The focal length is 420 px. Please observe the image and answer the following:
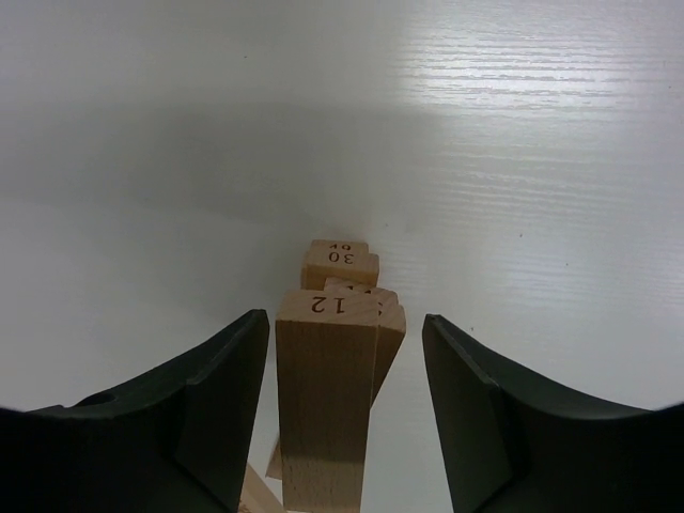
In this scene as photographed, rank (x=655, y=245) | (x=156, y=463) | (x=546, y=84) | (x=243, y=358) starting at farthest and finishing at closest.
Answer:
(x=655, y=245), (x=546, y=84), (x=243, y=358), (x=156, y=463)

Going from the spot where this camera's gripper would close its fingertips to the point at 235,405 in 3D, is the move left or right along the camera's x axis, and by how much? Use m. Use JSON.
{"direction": "left", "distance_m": 0.026}

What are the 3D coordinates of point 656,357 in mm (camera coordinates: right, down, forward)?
(152, 47, 206)

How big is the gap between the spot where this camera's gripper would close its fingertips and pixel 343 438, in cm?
4.1

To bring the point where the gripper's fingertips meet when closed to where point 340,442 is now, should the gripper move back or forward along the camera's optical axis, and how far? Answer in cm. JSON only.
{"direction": "back", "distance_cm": 2.8}

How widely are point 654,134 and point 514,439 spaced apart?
15.2 centimetres

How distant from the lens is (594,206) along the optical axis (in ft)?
0.569

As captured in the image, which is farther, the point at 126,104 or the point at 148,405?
the point at 126,104

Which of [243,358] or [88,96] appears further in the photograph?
[88,96]

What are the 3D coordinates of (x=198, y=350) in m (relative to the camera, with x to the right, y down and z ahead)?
(-0.037, 0.022, 0.103)

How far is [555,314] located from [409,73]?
0.128m

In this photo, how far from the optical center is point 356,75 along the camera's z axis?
155mm

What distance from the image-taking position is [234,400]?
104 mm

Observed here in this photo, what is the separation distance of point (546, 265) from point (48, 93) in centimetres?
21.7

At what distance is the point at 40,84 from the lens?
0.528ft

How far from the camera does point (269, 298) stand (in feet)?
0.654

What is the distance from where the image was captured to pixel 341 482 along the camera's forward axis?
0.129 m

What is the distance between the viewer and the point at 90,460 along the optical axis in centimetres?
5.1

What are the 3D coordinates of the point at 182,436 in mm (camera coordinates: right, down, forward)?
(-29, 30, 72)

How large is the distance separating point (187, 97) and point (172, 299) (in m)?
0.094

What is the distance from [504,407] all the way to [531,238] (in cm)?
12.7

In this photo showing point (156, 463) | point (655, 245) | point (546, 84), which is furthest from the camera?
point (655, 245)

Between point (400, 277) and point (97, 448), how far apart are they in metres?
0.153

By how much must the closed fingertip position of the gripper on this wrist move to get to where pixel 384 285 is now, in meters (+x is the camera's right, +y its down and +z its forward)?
(0.019, -0.010, 0.045)

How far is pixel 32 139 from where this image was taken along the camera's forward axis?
170 mm

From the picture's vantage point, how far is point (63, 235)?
0.620ft
